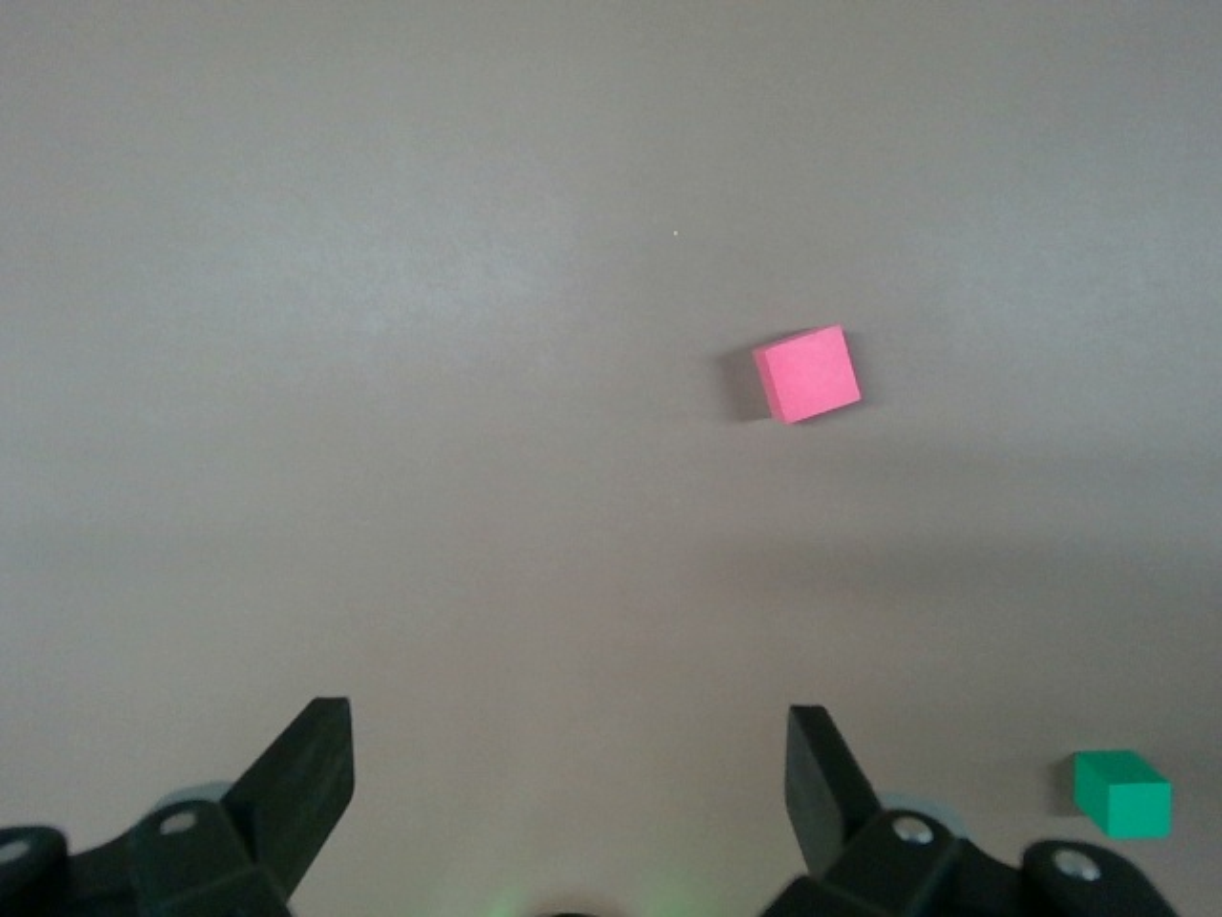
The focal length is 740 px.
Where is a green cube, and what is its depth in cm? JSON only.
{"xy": [1121, 791], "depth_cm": 60.5}
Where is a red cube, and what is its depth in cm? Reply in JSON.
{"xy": [806, 373], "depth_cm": 55.5}
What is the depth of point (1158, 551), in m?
0.621
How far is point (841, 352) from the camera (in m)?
0.551
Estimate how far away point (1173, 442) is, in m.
0.607
